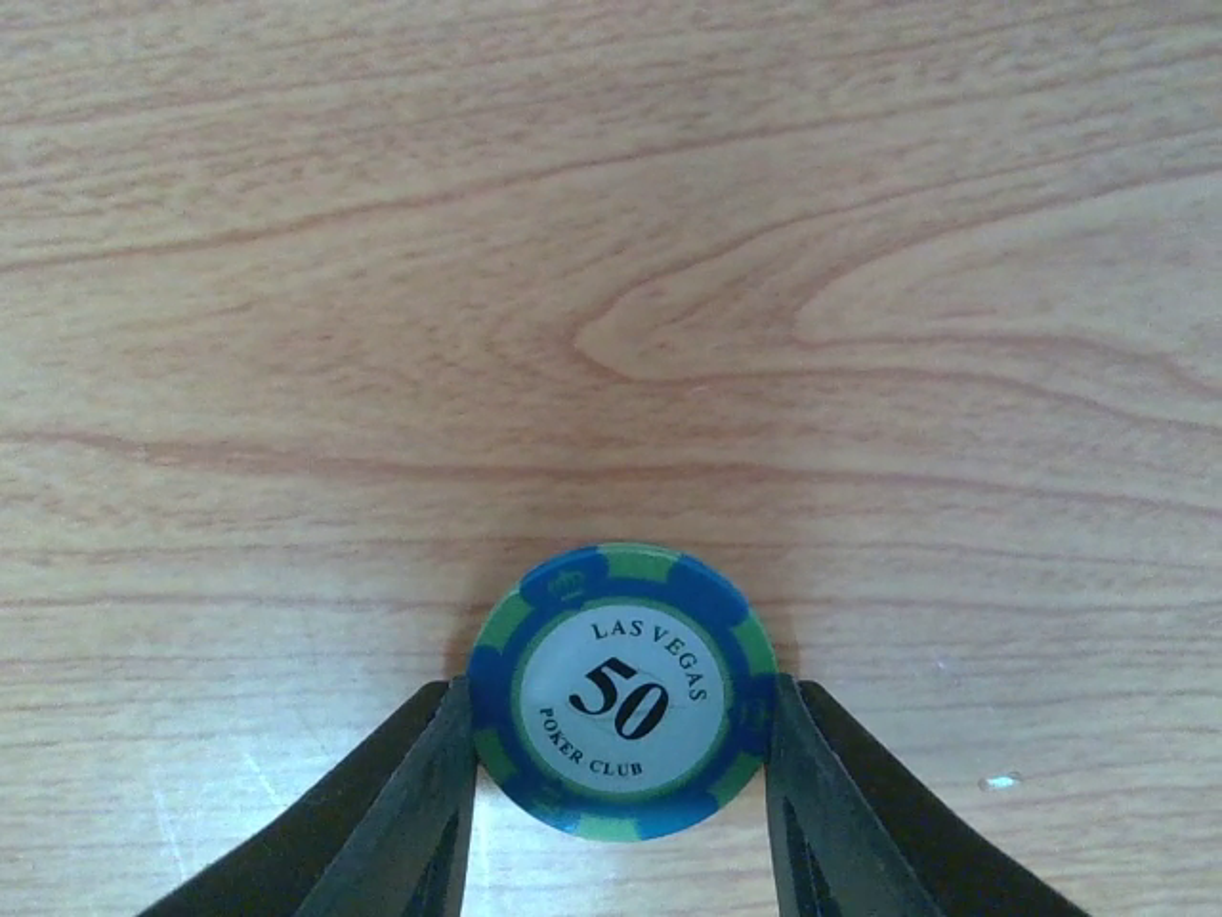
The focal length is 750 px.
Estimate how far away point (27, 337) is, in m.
0.089
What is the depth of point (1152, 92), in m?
0.086
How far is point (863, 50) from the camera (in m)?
0.084
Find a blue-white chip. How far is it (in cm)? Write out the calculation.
Position in the image: (621, 673)
Edges: (622, 545), (622, 839)
Span in the image = 839 - 545 = 294 px
Actual span ≈ 3.8 cm
Distance = focal length · actual span / span in the image = 750 · 3.8 / 294 = 9.7 cm
